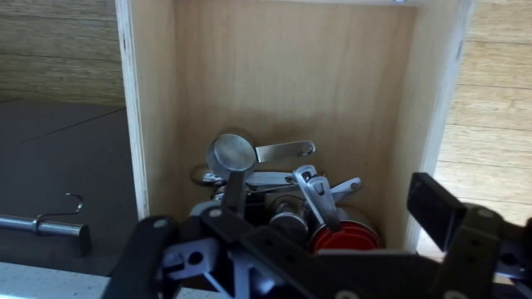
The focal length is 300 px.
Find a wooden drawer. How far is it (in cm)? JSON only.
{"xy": [329, 73], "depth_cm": 32.2}
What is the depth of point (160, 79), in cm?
30.6
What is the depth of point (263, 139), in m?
0.352
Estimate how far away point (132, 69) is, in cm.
26.1
